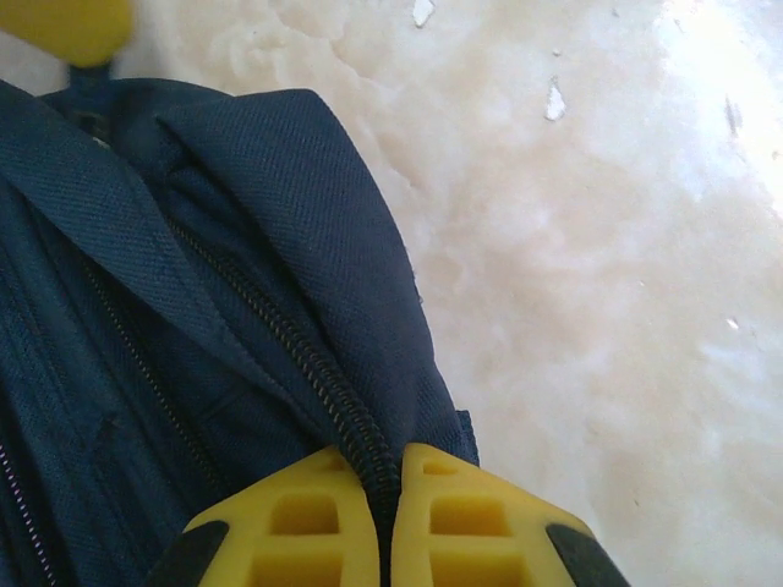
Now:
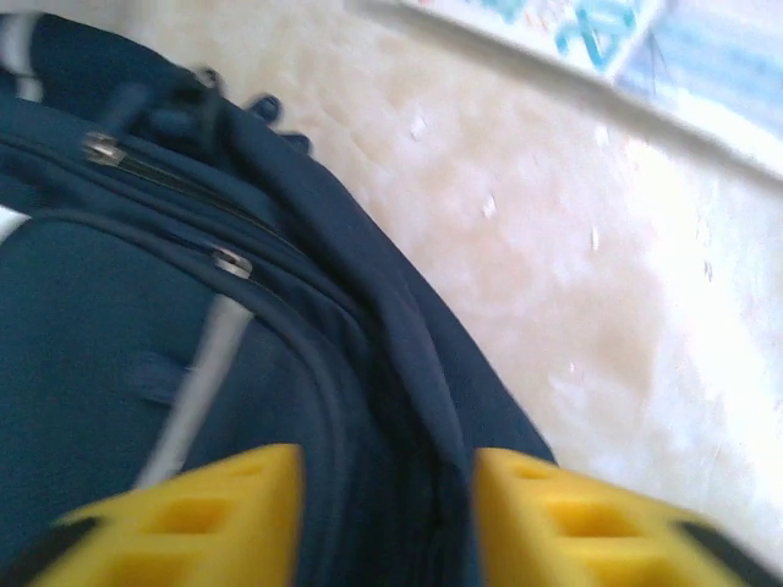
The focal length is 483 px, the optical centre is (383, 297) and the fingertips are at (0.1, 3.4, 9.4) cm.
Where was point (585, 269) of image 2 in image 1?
[727, 167]
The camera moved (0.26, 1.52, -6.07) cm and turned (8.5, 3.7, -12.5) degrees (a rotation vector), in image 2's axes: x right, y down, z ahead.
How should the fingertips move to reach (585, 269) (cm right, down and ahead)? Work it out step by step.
Same point in image 1: (727, 167)
Lens distortion: small
Corrected for the turn = (727, 167) rotated by (-8.5, -3.7, 12.5) degrees = (688, 314)
Shift in x = 688 − 585 = 103 px
Pixels from centre = 688 − 383 = 305 px
Depth = (focal length × move right − pixels from centre × move ahead) / shift = (483 × 0.26 − 305 × (-6.07)) / 103 = (125.58 − (-1851.35)) / 103 = 1976.93 / 103 = 19.2 cm
Right of the camera = (x − centre x) × depth / focal length = (585 − 383) × 19.2 / 483 = 8.0 cm
Down from the camera = (y − centre y) × depth / focal length = (269 − 297) × 19.2 / 483 = -1.1 cm
Offset = (right, down, depth) − fingertips = (8.0, -1.1, 19.2) − (0.1, 3.4, 9.4) = (7.9, -4.5, 9.8) cm
Between the fingers? no
